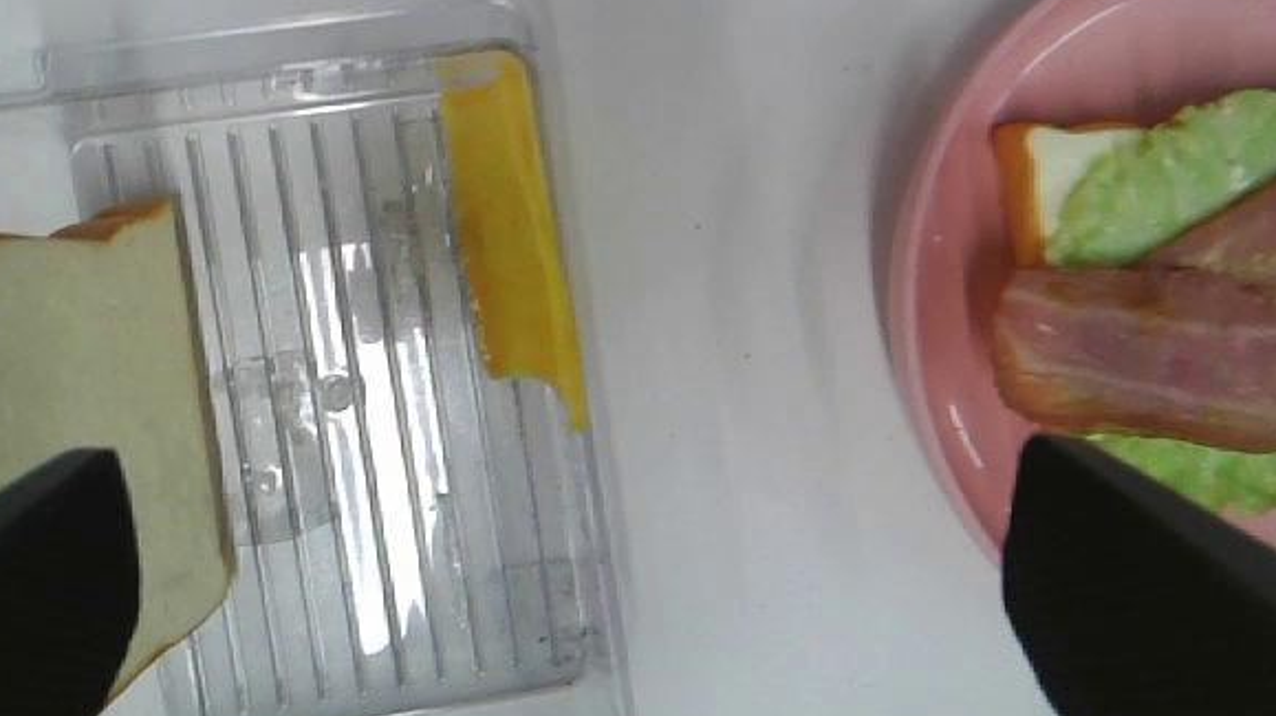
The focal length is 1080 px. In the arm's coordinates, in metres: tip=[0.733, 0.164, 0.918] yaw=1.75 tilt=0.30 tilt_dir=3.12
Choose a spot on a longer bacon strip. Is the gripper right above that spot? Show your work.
Longer bacon strip: pixel (1155, 353)
Where the gripper would land: (518, 312)
Gap right in the picture: about 0.165 m
Gap up in the picture: about -0.008 m
Picture right, in the arm's axes = (cos(yaw), sin(yaw)) = (cos(1.75), sin(1.75)) = (-0.178, 0.984)
Picture up, in the arm's axes = (-sin(yaw), cos(yaw)) = (-0.984, -0.178)
Move = gap right * picture right + gap up * picture up = 0.165 * (-0.178, 0.984) + (-0.008) * (-0.984, -0.178) = (-0.021, 0.164) m
Target = tip + move = (0.733, 0.164) + (-0.021, 0.164) = (0.712, 0.328) m
Distance to move = sqrt((-0.021)^2 + 0.164^2) = 0.165 m
Lined up (within 0.02 m)? 0.165 >= 0.02, so no
